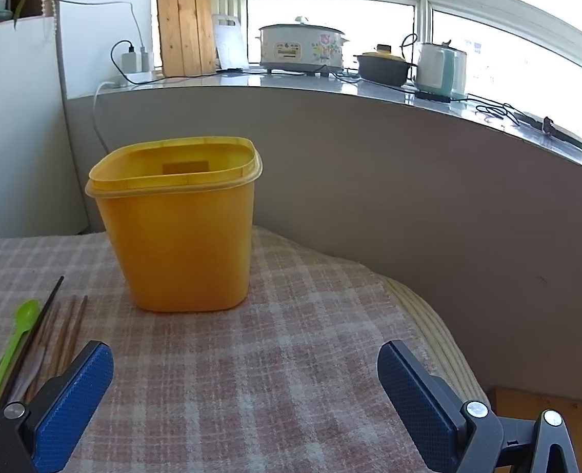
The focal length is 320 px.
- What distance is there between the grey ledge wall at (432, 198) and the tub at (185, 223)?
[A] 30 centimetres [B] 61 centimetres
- A
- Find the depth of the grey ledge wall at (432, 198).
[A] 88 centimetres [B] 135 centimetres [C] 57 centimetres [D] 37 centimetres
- D
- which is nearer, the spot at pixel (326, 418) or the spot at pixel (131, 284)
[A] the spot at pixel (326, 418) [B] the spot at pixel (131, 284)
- A
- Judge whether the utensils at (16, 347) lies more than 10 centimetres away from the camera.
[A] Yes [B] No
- A
